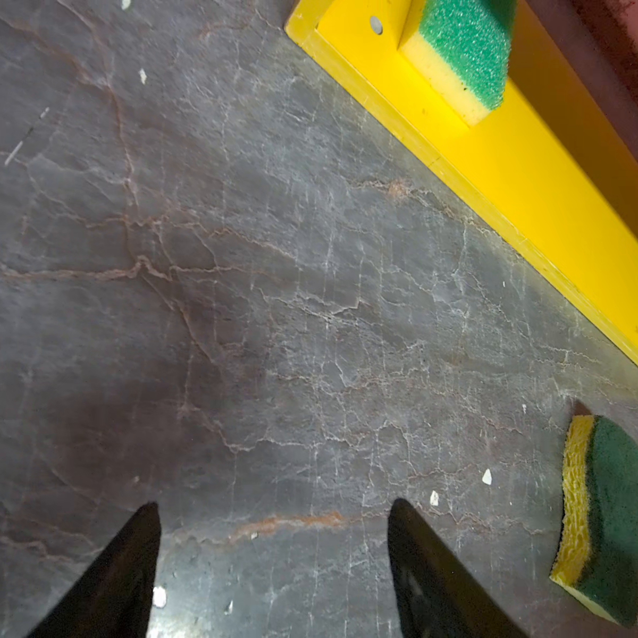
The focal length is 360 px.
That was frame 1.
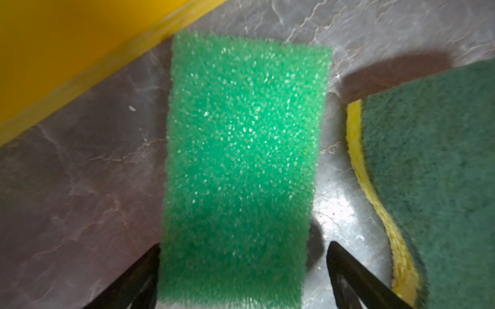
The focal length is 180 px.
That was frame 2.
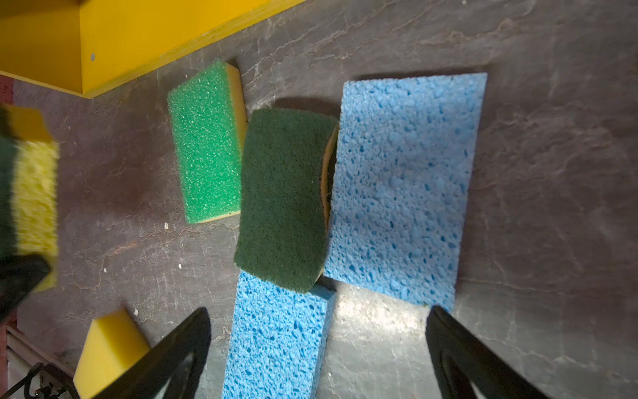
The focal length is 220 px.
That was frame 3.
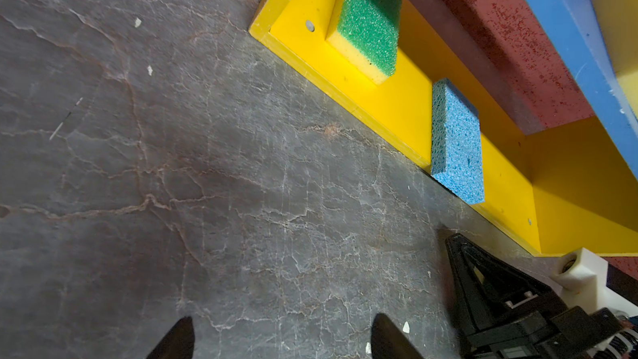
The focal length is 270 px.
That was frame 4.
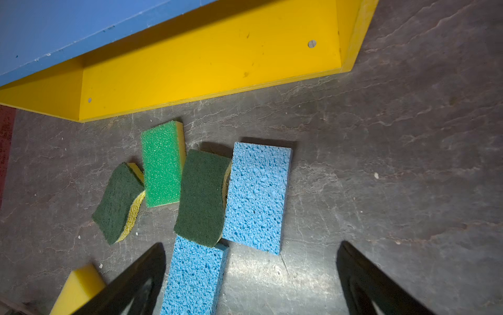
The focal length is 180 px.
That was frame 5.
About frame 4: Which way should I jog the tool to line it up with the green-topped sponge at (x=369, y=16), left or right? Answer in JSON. {"result": "right"}
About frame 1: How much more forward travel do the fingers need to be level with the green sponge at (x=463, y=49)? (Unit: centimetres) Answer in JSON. {"result_cm": 18.2}
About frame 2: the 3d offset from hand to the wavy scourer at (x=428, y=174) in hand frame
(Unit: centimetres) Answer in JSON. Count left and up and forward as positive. {"left_cm": -7.9, "up_cm": 4.7, "forward_cm": 0.1}
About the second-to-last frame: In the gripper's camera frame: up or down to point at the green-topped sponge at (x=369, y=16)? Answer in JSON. {"result": "up"}
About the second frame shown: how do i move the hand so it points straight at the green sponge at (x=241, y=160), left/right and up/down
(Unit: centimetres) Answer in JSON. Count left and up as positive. {"left_cm": 0.1, "up_cm": 4.9}
